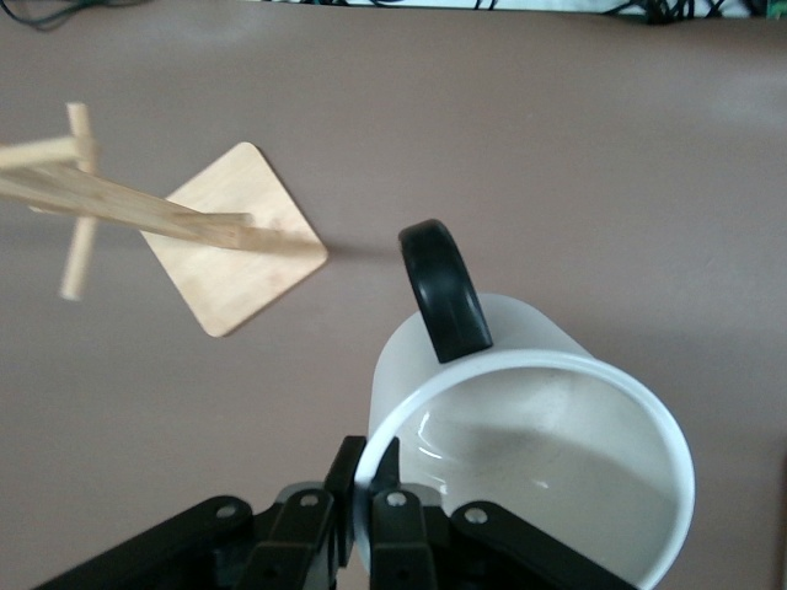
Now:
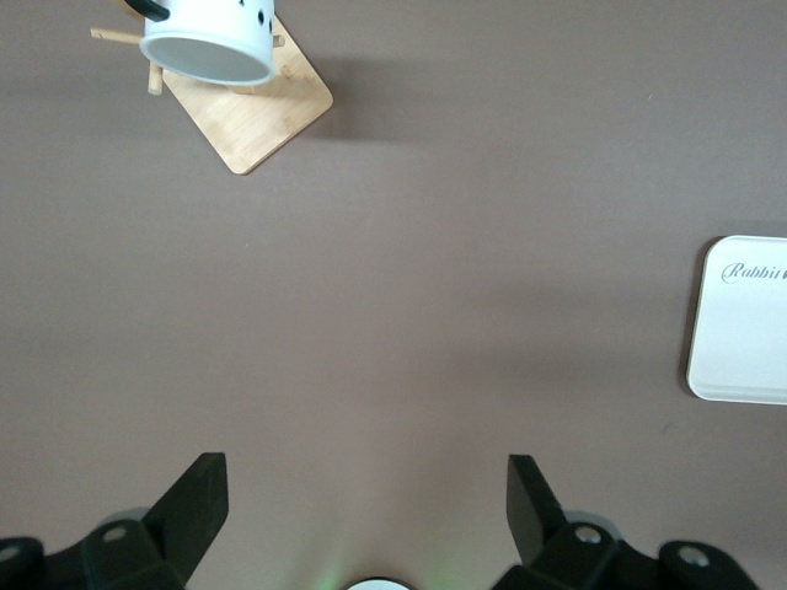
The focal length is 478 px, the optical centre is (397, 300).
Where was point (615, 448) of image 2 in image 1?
out of view
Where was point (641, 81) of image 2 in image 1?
[697, 242]
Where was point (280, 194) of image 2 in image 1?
[262, 361]
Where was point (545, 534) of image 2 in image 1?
on the gripper
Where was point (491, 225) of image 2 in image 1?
hidden
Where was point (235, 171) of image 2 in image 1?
[211, 333]
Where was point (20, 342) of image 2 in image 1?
out of view
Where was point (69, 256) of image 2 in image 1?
[16, 421]
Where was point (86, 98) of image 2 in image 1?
[57, 248]
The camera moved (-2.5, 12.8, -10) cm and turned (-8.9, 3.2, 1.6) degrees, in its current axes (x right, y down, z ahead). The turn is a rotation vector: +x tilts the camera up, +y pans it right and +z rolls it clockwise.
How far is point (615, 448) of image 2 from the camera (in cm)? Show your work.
Same point in image 1: out of view, so can't triangulate
Depth ≈ 65.9 cm
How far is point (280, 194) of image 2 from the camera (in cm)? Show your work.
Same point in image 1: (262, 361)
Lens distortion: small
Without the rotation = (262, 361) rotated by (8.9, -3.2, -1.6) degrees = (235, 291)
Parallax in y = 291 - 194 = 97 px
Pixels from centre = 291 - 300 = -9 px
Depth = (focal length × move down - pixels from centre × move ahead) / parallax = (478 × 12.8 - (-9) × (-10)) / 97 = (6118.4 - 90) / 97 = 6028.4 / 97 = 62.1 cm
